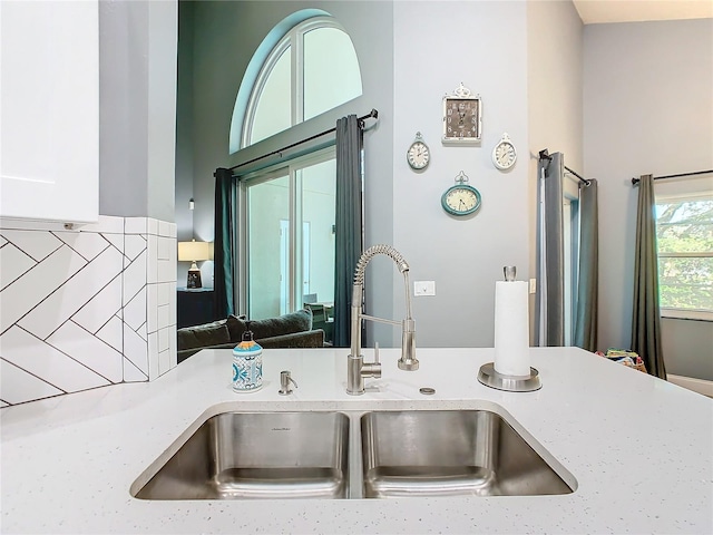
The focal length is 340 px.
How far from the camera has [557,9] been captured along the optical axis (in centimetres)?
297

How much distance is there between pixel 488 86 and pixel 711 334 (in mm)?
3136

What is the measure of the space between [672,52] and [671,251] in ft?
6.37

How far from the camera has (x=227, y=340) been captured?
2.19m

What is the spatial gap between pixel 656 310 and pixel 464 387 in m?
3.45

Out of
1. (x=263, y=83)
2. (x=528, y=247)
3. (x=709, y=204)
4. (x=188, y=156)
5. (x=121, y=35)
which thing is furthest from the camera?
(x=188, y=156)

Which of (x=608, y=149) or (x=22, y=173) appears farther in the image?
(x=608, y=149)

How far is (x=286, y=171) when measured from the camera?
3.79 meters

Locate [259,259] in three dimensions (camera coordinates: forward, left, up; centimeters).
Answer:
(431, 122, 10)

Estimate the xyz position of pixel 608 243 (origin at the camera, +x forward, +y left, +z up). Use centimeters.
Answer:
(368, -269, 26)

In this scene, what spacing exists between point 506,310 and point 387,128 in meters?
1.93

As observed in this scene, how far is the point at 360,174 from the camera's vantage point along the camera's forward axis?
8.80 feet

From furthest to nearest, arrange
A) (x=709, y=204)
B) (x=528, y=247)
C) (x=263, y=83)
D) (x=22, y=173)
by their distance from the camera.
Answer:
(x=263, y=83), (x=709, y=204), (x=528, y=247), (x=22, y=173)

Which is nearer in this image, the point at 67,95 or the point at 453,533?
the point at 453,533

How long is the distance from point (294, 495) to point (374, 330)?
5.96 feet

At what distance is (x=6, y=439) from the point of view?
679 millimetres

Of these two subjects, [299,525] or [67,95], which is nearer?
[299,525]

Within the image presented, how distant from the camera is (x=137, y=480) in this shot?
1.88 feet

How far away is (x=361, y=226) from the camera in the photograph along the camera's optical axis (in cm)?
269

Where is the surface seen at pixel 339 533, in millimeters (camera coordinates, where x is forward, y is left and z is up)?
(457, 23, -352)

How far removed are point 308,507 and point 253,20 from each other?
4643mm

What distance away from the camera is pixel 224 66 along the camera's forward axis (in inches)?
171

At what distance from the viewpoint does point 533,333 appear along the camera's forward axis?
8.85 ft
